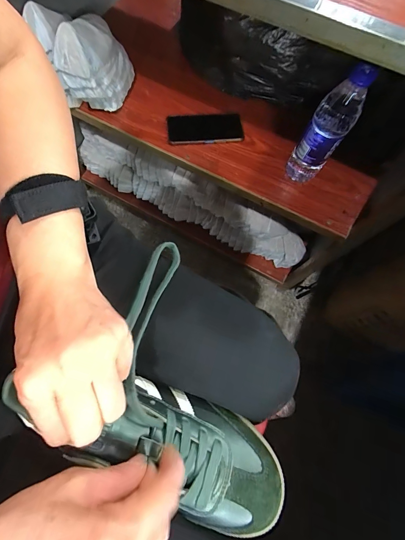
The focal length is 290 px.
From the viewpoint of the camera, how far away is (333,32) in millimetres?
274

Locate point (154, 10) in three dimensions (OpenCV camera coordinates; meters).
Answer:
(-0.137, -0.743, 0.749)

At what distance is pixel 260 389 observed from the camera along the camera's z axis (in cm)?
25.7

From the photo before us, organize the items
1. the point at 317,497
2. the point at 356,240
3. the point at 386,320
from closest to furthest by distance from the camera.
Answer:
the point at 356,240 < the point at 386,320 < the point at 317,497

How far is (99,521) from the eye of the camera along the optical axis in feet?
0.492

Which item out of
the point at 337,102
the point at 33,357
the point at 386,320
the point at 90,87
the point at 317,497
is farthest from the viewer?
the point at 317,497

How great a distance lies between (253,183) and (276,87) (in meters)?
0.228

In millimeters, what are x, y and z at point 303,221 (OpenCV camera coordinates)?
(200, -99, 574)

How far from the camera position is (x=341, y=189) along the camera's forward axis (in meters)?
0.595

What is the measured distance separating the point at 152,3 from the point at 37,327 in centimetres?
96.2

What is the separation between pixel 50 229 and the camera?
203 millimetres

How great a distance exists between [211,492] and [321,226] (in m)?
0.470

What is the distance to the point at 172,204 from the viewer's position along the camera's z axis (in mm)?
868

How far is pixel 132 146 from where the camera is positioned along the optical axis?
0.803 m

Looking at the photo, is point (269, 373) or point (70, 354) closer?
point (70, 354)

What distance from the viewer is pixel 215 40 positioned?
0.568 metres

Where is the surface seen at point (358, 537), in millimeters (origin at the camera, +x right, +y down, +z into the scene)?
(453, 777, 940)

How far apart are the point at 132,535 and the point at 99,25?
712 mm

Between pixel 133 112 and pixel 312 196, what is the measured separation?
43.4 centimetres

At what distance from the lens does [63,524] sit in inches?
5.81

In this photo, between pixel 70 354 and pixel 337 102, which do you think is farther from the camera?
pixel 337 102

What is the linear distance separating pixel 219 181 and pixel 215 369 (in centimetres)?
43.5

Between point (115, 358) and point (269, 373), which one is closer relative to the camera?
point (115, 358)
